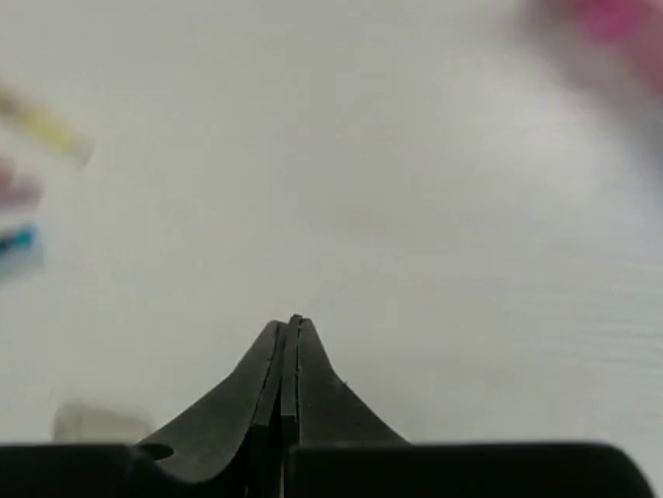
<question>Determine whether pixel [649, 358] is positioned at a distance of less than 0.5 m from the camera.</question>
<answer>yes</answer>
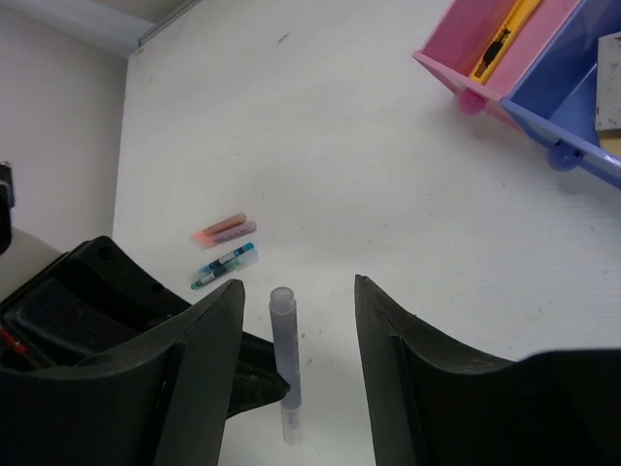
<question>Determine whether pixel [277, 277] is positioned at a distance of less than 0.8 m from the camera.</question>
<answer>yes</answer>
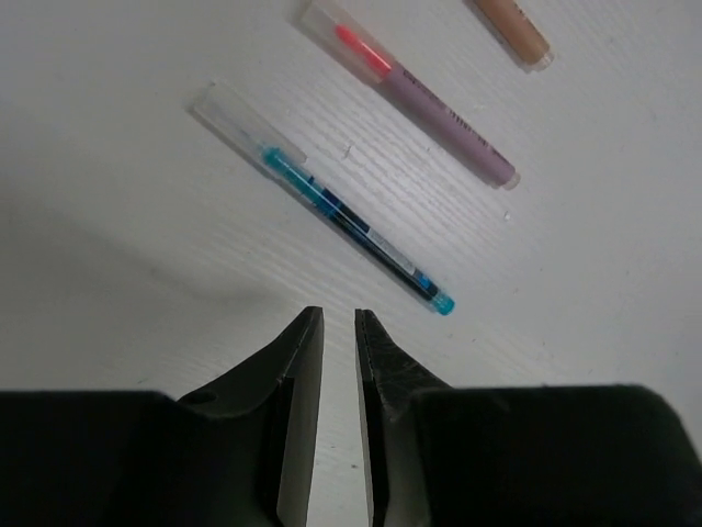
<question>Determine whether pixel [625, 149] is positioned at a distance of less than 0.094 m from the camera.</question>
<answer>no</answer>
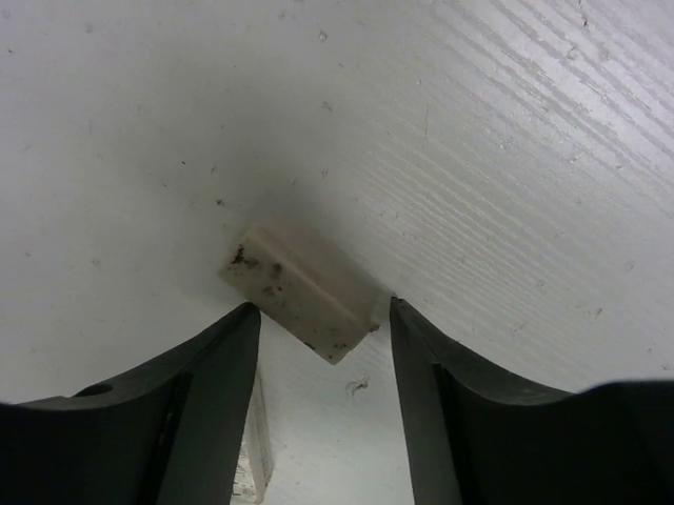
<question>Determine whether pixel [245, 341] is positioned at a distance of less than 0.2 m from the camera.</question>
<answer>yes</answer>
